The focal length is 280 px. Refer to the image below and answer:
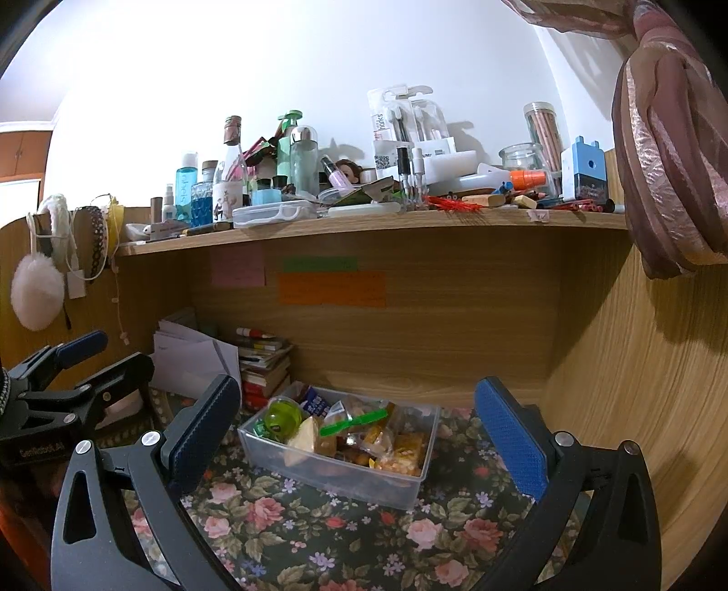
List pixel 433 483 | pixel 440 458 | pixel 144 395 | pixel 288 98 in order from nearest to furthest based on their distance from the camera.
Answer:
pixel 433 483 → pixel 440 458 → pixel 144 395 → pixel 288 98

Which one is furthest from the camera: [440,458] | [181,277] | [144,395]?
[181,277]

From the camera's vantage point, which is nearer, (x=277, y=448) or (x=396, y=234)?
(x=277, y=448)

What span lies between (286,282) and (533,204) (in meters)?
0.436

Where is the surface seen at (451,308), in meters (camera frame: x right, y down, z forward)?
(0.159, 0.010, 0.456)

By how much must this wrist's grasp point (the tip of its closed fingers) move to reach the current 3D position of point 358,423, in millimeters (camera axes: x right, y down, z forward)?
(1, 106, 178)

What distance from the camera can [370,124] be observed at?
430 millimetres

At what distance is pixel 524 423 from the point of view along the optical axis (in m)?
0.070

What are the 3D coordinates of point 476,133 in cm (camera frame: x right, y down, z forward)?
(20.5, -28.8, 38.8)

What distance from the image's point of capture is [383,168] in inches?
14.06

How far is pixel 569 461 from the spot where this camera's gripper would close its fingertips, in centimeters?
9.7

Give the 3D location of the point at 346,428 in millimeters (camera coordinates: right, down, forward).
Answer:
(-12, 147, 304)

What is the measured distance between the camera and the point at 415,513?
267mm

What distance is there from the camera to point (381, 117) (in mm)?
371

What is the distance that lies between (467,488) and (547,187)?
380 mm

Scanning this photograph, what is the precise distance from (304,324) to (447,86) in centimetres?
52.8

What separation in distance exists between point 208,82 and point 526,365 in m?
0.965

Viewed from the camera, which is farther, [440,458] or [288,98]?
[288,98]

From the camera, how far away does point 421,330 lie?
47.8cm

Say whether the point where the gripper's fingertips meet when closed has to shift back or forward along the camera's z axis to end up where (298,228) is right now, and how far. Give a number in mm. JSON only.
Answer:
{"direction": "forward", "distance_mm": 137}

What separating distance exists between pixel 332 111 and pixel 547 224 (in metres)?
0.431

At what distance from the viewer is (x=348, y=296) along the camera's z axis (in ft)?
1.639

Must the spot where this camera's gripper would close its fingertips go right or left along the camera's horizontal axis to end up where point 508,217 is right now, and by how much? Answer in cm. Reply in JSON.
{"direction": "right", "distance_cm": 13.1}

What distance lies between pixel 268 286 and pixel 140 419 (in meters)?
0.367

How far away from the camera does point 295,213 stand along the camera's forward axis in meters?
0.263

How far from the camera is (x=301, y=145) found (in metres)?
0.354

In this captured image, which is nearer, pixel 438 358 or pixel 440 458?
pixel 440 458
